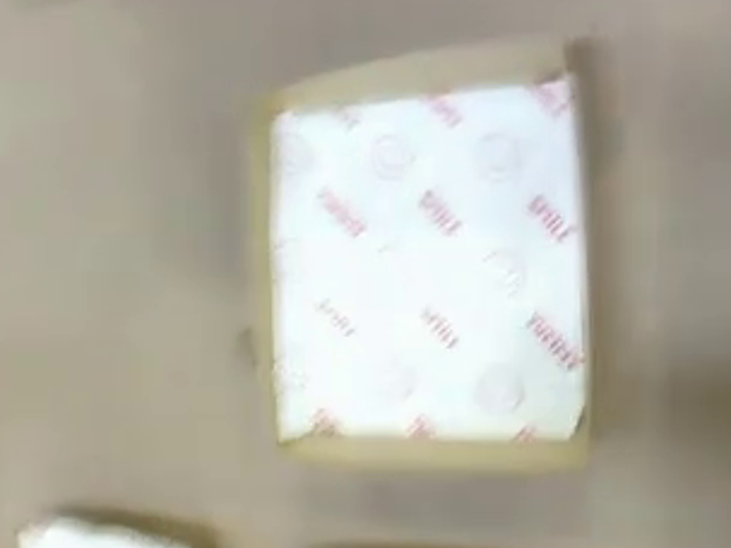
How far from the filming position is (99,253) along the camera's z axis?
43.0cm

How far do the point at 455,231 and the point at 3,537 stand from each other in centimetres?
34.8

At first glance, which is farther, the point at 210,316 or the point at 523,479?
the point at 210,316

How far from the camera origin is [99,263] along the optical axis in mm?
430

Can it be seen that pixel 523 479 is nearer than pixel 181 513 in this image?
Yes

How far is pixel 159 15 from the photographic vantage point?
0.41m

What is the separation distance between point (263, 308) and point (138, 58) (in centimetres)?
14.6

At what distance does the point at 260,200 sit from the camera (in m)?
0.37

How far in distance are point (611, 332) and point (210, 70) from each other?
214 mm

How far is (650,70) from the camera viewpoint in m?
0.29

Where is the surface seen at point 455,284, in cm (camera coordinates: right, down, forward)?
(3.5, 0.4, 33.4)

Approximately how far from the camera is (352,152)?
350 millimetres

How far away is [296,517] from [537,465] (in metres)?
0.12

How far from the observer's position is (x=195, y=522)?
0.41 metres

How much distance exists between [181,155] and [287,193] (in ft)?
0.23

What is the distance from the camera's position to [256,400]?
1.266 ft

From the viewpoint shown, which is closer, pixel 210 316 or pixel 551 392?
pixel 551 392

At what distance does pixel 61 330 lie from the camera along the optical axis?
1.466 ft

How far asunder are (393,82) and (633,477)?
0.587ft

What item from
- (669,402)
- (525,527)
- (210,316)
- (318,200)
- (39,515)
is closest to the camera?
(669,402)

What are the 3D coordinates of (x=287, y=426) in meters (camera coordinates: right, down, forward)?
(-0.034, 0.066, 0.371)

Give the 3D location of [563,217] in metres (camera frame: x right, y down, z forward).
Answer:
(0.072, -0.021, 0.312)

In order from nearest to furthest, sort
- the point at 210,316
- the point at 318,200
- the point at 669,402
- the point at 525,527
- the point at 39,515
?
the point at 669,402 → the point at 525,527 → the point at 318,200 → the point at 210,316 → the point at 39,515
